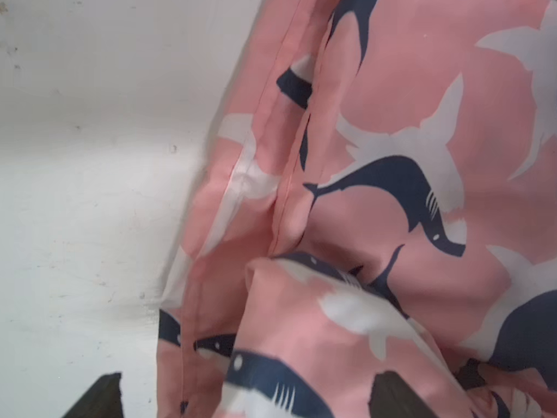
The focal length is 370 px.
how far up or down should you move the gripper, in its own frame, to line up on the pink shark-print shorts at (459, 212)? Down: 1.1 in
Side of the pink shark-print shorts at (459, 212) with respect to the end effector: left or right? Right
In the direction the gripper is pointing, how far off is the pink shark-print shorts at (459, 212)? ~5.1 in
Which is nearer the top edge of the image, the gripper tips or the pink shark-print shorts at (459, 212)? The pink shark-print shorts at (459, 212)
